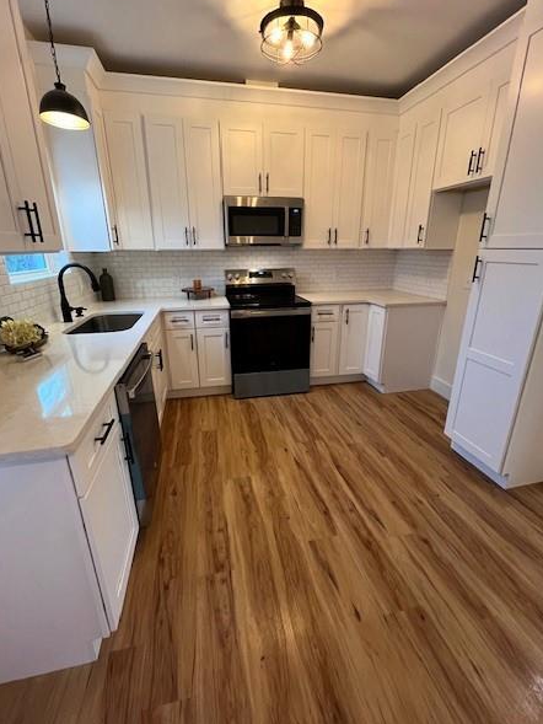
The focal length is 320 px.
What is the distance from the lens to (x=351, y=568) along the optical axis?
4.96 ft

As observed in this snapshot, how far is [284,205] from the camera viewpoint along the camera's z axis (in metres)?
2.98

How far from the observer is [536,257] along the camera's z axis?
1607 mm

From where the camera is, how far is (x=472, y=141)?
7.46 feet

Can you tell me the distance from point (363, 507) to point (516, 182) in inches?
76.7

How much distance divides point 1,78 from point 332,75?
8.41 feet

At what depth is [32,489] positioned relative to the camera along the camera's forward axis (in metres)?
0.91

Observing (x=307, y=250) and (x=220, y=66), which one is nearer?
(x=220, y=66)

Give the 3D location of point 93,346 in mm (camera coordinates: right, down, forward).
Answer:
(-948, -89, 1692)

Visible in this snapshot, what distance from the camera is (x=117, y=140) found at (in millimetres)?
2593

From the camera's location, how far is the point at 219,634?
1.26 metres

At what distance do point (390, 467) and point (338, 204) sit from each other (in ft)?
8.19

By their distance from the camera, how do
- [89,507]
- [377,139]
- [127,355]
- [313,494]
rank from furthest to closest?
[377,139] > [313,494] > [127,355] > [89,507]

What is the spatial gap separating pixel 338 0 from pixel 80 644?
340 centimetres

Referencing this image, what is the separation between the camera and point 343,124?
294cm

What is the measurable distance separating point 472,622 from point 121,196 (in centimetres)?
355

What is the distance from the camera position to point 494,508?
186 centimetres

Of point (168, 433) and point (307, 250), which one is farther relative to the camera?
point (307, 250)

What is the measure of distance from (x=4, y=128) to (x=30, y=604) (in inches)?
68.2

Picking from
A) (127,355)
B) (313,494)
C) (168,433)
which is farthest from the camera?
(168,433)

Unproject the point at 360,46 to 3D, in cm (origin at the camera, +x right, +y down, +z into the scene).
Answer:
(65, -233, 229)

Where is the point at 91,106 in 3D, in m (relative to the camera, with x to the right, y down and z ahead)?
(-1.32, -1.87, 2.27)

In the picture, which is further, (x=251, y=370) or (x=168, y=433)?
(x=251, y=370)
